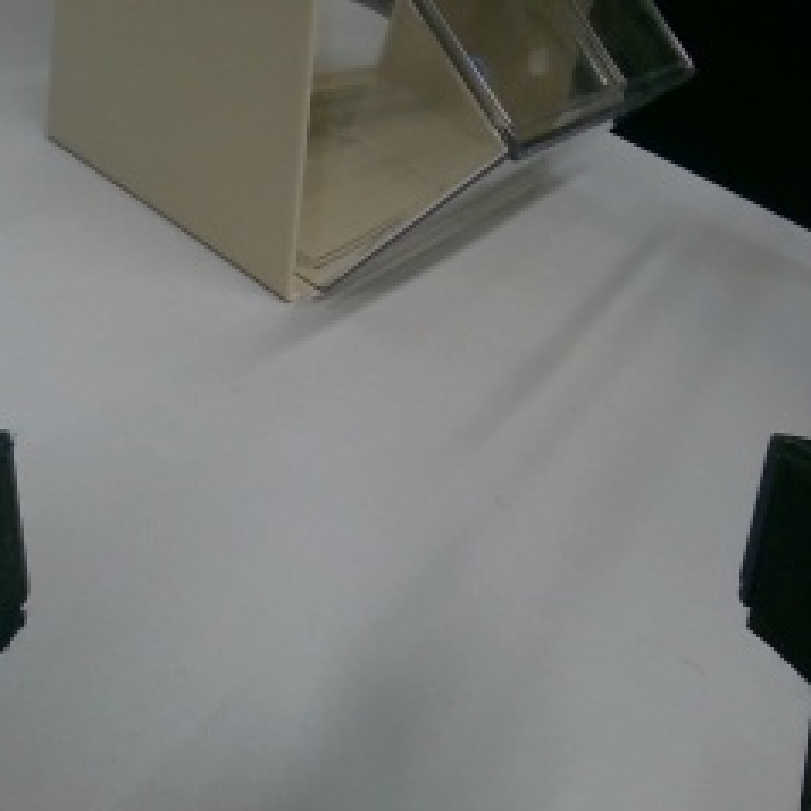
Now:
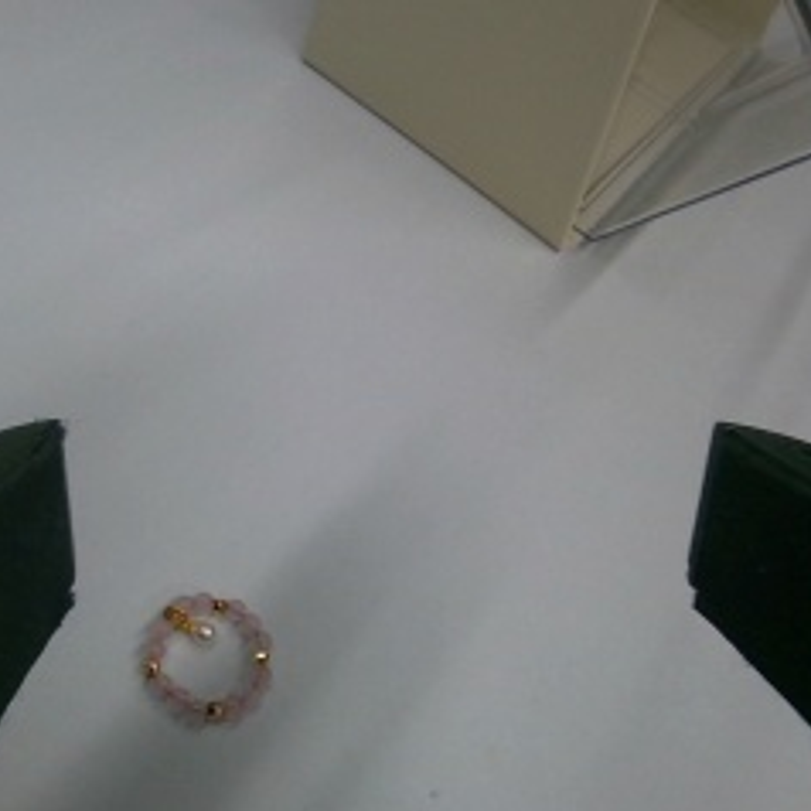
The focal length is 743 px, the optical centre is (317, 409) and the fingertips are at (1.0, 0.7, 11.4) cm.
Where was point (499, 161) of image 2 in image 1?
[221, 215]
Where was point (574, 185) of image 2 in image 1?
[287, 230]
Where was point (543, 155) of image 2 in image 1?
[256, 202]
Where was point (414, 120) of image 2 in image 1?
[146, 184]
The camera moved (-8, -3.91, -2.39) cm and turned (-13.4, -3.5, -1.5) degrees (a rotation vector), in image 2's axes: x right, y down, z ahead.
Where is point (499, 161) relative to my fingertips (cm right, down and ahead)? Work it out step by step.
In image 1: (221, 215)
Lens distortion: small
With the camera's turn undone = (221, 215) rotated by (13.4, 3.5, 1.5) degrees = (268, 13)
Disparity in x = 268 - 499 = -231 px
Pixels from centre = 268 - 317 = -49 px
Depth = (focal length * move right - pixels from centre * move ahead) / disparity = (743 * (-8) - (-49) * (-2.39)) / (-231) = (-5944 - 117.11) / (-231) = -6061.11 / (-231) = 26.2 cm
Right of the camera = (x - centre x) * depth / focal length = (499 - 317) * 26.2 / 743 = 6.4 cm
Down from the camera = (y - centre y) * depth / focal length = (161 - 409) * 26.2 / 743 = -8.7 cm
From the fingertips = (right, down, depth) - fingertips = (6.4, -8.7, 26.2) - (1.0, 0.7, 11.4) = (5.4, -9.4, 14.8) cm
If I closed now, would that point be between the fingertips? no
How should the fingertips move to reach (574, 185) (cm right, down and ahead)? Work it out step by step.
In image 1: (287, 230)
Lens distortion: small
With the camera's turn undone = (287, 230) rotated by (13.4, 3.5, 1.5) degrees = (340, 31)
Disparity in x = 340 - 574 = -234 px
Pixels from centre = 340 - 317 = 23 px
Depth = (focal length * move right - pixels from centre * move ahead) / disparity = (743 * (-8) - 23 * (-2.39)) / (-234) = (-5944 - (-54.97)) / (-234) = -5889.03 / (-234) = 25.2 cm
Right of the camera = (x - centre x) * depth / focal length = (574 - 317) * 25.2 / 743 = 8.7 cm
Down from the camera = (y - centre y) * depth / focal length = (185 - 409) * 25.2 / 743 = -7.6 cm
From the fingertips = (right, down, depth) - fingertips = (8.7, -7.6, 25.2) - (1.0, 0.7, 11.4) = (7.7, -8.3, 13.8) cm
If I closed now, would that point be between the fingertips? no
